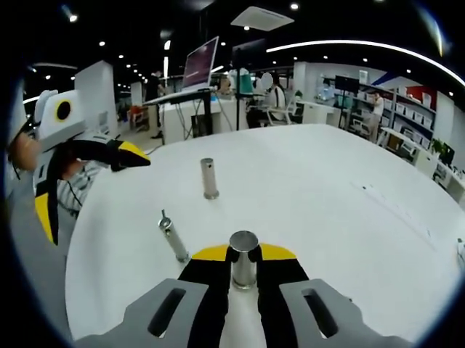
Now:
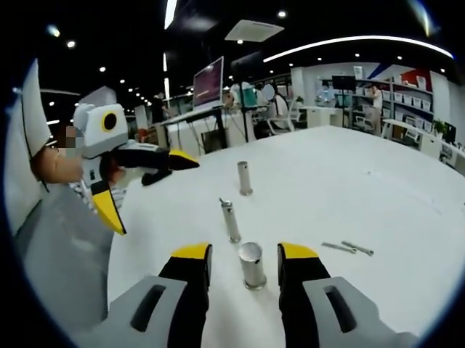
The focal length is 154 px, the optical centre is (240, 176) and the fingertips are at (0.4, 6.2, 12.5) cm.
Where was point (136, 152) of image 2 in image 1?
[90, 144]
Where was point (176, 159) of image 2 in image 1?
[127, 155]
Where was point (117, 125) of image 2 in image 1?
[71, 114]
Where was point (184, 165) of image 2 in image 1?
[136, 162]
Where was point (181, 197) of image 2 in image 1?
[142, 192]
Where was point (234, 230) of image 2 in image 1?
[179, 249]
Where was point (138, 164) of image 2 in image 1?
[92, 157]
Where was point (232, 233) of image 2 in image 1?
[178, 252]
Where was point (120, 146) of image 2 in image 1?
[75, 136]
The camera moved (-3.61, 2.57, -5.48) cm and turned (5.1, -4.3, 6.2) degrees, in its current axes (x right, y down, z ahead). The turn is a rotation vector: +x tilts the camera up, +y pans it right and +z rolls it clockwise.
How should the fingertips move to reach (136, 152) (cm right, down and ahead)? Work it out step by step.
Same point in image 1: (90, 144)
Lens distortion: too large to triangulate
Depth by eye: about 18.3 cm
Right of the camera: about -15.0 cm
Down from the camera: about -3.4 cm
From the fingertips = (right, down, depth) - fingertips = (-15.0, -3.4, 18.3) - (0.4, 6.2, 12.5) = (-15.4, -9.6, 5.8) cm
Between the fingers? no
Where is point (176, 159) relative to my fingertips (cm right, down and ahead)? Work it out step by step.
Same point in image 1: (127, 155)
Lens distortion: too large to triangulate
Depth by eye: about 20.3 cm
Right of the camera: about -9.0 cm
Down from the camera: about -2.4 cm
From the fingertips = (right, down, depth) - fingertips = (-9.0, -2.4, 20.3) - (0.4, 6.2, 12.5) = (-9.4, -8.6, 7.8) cm
Between the fingers? no
